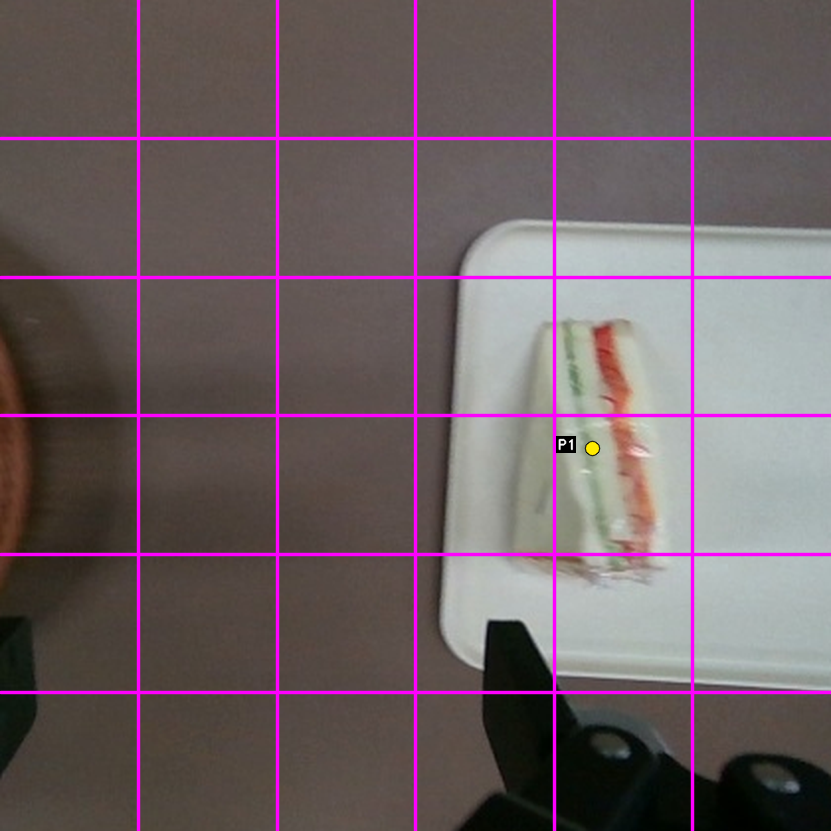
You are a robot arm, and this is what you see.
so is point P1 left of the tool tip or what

no

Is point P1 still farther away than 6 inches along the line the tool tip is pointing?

yes

